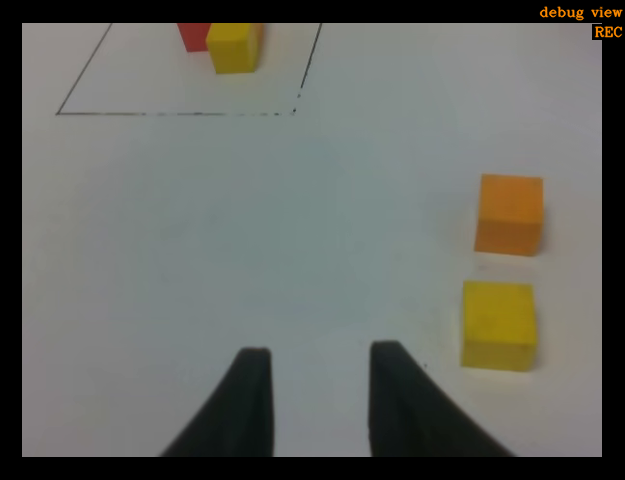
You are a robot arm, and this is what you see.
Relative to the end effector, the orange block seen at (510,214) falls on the right.
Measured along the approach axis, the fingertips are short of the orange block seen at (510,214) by 27 cm.
